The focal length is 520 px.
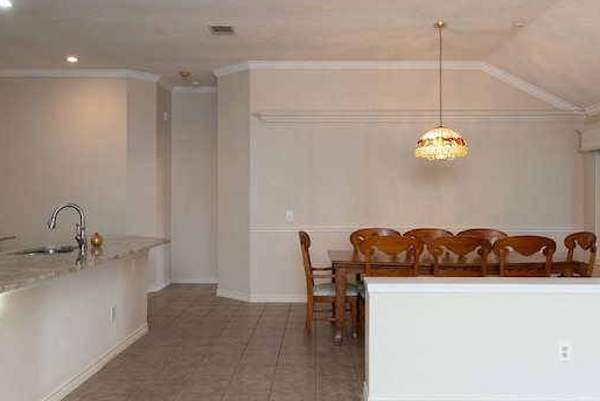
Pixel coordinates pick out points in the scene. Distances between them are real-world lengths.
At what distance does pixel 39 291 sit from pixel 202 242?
430cm

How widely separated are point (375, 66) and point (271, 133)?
1418 mm

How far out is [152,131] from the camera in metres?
6.60

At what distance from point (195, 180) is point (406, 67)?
10.6 ft

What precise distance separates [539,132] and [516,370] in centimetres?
384

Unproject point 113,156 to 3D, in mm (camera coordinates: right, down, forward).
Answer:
(-2274, -541, 6441)

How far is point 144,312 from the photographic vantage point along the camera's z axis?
464 centimetres

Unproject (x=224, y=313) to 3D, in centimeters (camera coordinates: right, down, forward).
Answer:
(-78, 118, 540)

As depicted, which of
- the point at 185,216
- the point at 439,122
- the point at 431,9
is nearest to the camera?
the point at 431,9

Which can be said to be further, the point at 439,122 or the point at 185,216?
the point at 185,216

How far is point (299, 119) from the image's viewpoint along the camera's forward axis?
596 centimetres

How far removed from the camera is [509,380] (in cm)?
280

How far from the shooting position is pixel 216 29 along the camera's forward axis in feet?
16.0

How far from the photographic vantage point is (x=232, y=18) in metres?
4.54

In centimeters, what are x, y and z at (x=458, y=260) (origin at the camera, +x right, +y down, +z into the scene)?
(129, 48, 414)

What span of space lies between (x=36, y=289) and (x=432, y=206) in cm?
424

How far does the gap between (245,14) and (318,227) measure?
2518 millimetres

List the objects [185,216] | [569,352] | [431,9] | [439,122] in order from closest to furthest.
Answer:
1. [569,352]
2. [431,9]
3. [439,122]
4. [185,216]

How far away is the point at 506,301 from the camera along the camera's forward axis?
9.22 feet

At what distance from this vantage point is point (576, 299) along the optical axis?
279 centimetres

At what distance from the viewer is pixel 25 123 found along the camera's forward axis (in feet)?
21.2

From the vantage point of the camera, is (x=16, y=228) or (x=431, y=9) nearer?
(x=431, y=9)

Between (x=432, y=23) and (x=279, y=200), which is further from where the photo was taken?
(x=279, y=200)
